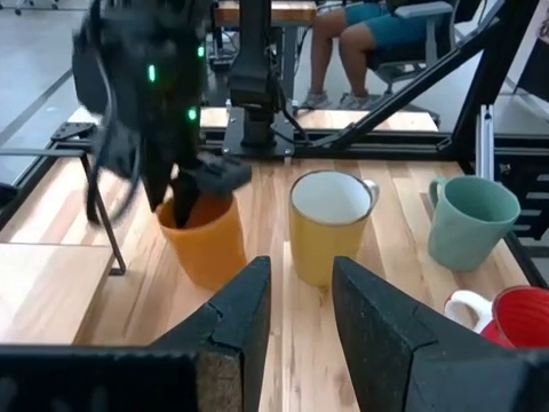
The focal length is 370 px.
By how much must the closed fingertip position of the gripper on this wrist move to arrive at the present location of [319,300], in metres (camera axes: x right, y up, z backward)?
(0.045, -0.095, -0.341)

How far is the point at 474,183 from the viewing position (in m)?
0.477

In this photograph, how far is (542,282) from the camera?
1.547ft

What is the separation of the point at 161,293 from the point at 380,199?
359 mm

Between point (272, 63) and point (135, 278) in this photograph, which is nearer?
point (135, 278)

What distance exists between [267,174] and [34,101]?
2943 millimetres

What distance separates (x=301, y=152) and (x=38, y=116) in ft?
8.813

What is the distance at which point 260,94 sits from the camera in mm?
575

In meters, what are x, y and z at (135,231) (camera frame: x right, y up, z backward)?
(-0.201, -0.037, -0.534)

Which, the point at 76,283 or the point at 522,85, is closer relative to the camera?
the point at 76,283

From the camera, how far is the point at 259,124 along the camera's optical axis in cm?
64.0

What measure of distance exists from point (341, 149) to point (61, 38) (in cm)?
434.4

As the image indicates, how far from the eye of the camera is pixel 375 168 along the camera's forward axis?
2.161 feet

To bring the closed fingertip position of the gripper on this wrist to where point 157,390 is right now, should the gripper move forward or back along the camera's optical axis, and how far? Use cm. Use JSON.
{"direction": "back", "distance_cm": 7.4}

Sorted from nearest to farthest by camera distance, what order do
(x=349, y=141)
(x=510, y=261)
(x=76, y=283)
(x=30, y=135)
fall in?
1. (x=76, y=283)
2. (x=510, y=261)
3. (x=349, y=141)
4. (x=30, y=135)

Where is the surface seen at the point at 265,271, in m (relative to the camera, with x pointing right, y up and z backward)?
(-0.002, -0.017, -0.094)

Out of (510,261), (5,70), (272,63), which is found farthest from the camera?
(5,70)

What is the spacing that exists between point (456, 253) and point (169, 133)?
0.373 meters

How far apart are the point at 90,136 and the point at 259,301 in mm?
731

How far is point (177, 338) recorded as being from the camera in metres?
0.061

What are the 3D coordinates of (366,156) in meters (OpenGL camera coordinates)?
(0.167, 0.090, -0.676)

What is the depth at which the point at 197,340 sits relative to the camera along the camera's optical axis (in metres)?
0.060

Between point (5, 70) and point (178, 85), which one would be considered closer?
point (178, 85)

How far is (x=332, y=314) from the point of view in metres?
0.437

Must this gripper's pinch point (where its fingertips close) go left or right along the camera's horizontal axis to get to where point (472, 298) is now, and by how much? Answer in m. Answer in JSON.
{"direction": "right", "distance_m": 0.178}

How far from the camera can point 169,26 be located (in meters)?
0.286

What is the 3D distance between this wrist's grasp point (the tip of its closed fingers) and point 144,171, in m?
0.264
